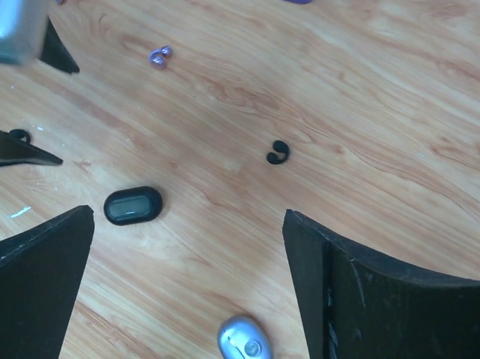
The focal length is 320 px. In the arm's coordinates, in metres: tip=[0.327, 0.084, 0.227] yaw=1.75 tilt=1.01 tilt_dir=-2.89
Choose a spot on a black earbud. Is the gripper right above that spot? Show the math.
Black earbud: pixel (279, 158)
Spot straight below the gripper: (218, 216)
Offset right in the picture ≈ 0.068 m
Offset up in the picture ≈ 0.064 m
Picture right, in the arm's axes = (cos(yaw), sin(yaw)) = (cos(1.75), sin(1.75)) = (-0.178, 0.984)
Picture up, in the arm's axes = (-sin(yaw), cos(yaw)) = (-0.984, -0.178)
Move = offset right × picture right + offset up × picture up = 0.068 × (-0.178, 0.984) + 0.064 × (-0.984, -0.178) = (-0.075, 0.056) m
New position = tip + move = (0.327, 0.084) + (-0.075, 0.056) = (0.252, 0.140) m
Length of the move = √((-0.075)² + 0.056²) = 0.094 m
Lined up (within 0.02 m)? 0.094 ≥ 0.02, so no
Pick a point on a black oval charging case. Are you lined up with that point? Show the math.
Black oval charging case: pixel (133, 205)
Spot straight below the gripper: (218, 216)
Offset right in the picture ≈ -0.090 m
Offset up in the picture ≈ 0.012 m
Picture right, in the arm's axes = (cos(yaw), sin(yaw)) = (cos(1.75), sin(1.75)) = (-0.178, 0.984)
Picture up, in the arm's axes = (-sin(yaw), cos(yaw)) = (-0.984, -0.178)
Move = offset right × picture right + offset up × picture up = -0.090 × (-0.178, 0.984) + 0.012 × (-0.984, -0.178) = (0.004, -0.091) m
New position = tip + move = (0.327, 0.084) + (0.004, -0.091) = (0.331, -0.007) m
Length of the move = √(0.004² + (-0.091)²) = 0.091 m
Lined up (within 0.02 m)? 0.091 ≥ 0.02, so no
